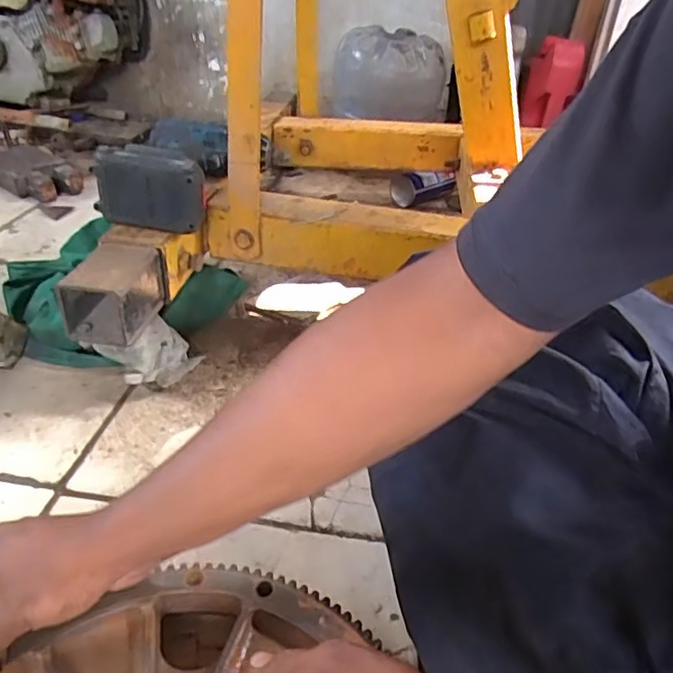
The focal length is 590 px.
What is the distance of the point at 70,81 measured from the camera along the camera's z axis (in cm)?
132.8

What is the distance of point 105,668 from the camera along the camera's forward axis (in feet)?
1.23

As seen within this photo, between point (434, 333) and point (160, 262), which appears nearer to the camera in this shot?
point (434, 333)

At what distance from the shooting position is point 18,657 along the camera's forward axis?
36.6 cm

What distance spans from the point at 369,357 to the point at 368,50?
1.06 meters

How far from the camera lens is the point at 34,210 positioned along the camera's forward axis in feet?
3.54

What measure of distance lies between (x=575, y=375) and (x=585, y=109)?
18.3 centimetres

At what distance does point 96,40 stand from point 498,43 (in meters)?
0.93

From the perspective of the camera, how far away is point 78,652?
381 millimetres

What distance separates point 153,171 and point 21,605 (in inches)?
16.63

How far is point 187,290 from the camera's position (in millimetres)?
703

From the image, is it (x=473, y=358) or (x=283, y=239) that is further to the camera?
(x=283, y=239)

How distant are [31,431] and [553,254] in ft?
1.81

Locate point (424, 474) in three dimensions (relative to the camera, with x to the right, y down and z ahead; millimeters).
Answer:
(63, 100, 425)

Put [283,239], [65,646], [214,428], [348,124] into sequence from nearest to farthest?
[214,428], [65,646], [283,239], [348,124]

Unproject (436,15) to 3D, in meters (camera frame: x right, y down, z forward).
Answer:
(0.222, -0.711, 1.304)

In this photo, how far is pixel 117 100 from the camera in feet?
4.87

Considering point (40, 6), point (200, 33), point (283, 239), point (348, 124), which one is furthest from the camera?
point (200, 33)

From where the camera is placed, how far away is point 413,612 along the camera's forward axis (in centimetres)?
41.0

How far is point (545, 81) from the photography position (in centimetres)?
117.1

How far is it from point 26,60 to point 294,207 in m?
0.91

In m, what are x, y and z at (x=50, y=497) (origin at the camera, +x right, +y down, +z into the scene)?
(-0.261, 0.146, 0.536)

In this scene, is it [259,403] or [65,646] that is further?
[65,646]
